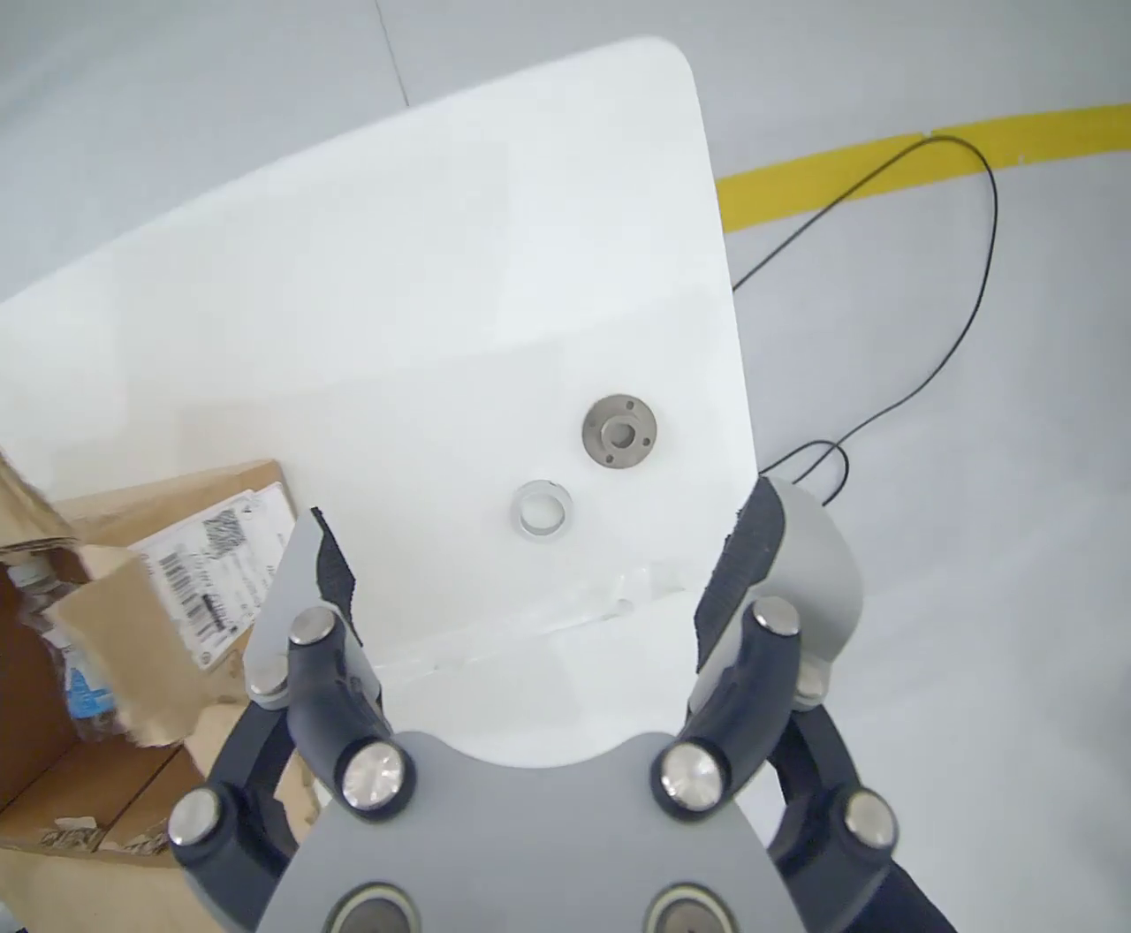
How wide should I open the fingers to get around the grey round flange near (618, 428)? Roughly is fine. Spell it out. -> five centimetres
What's the depth of the bottle in this frame? Roughly is fine. Spell it out. -> thirty-five centimetres
